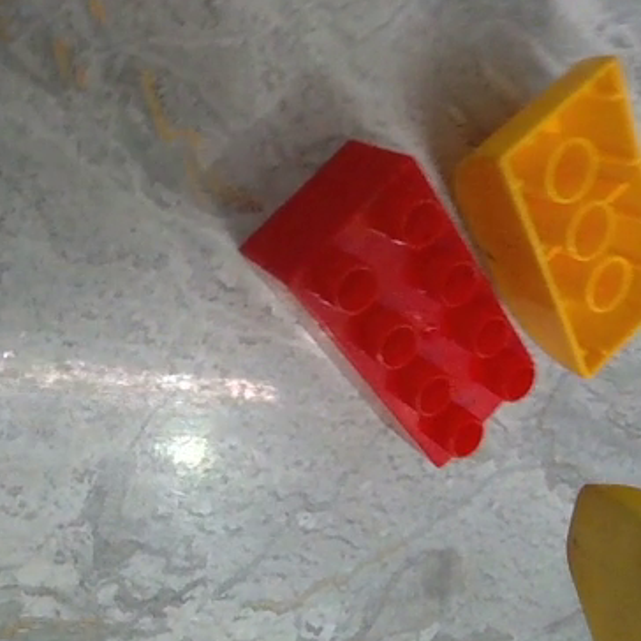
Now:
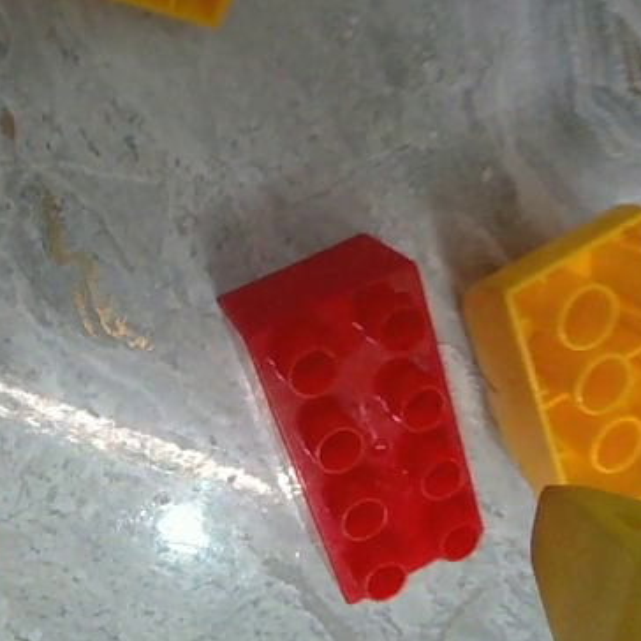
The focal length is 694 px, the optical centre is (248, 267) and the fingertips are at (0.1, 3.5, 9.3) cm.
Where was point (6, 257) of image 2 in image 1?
[117, 147]
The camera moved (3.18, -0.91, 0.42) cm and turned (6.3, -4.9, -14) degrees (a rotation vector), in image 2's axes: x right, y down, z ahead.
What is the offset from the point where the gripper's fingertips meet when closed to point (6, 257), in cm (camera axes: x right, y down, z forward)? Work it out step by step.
Match in image 1: (117, 147)
Lens distortion: small
Without the rotation = (117, 147) rotated by (-6.3, 4.9, 14) degrees = (201, 204)
Shift in x = 201 − 6 = 195 px
Pixels from centre = 201 − 248 = -47 px
Depth = (focal length × move right − pixels from centre × move ahead) / shift = (694 × 3.18 − (-47) × 0.42) / 195 = (2206.92 − (-19.74)) / 195 = 2226.66 / 195 = 11.4 cm
Right of the camera = (x − centre x) × depth / focal length = (6 − 248) × 11.4 / 694 = -4.0 cm
Down from the camera = (y − centre y) × depth / focal length = (257 − 267) × 11.4 / 694 = -0.2 cm
From the fingertips = (right, down, depth) − fingertips = (-4.0, -0.2, 11.4) − (0.1, 3.5, 9.3) = (-4.1, -3.7, 2.1) cm
Would closing now pinch that exact spot? no
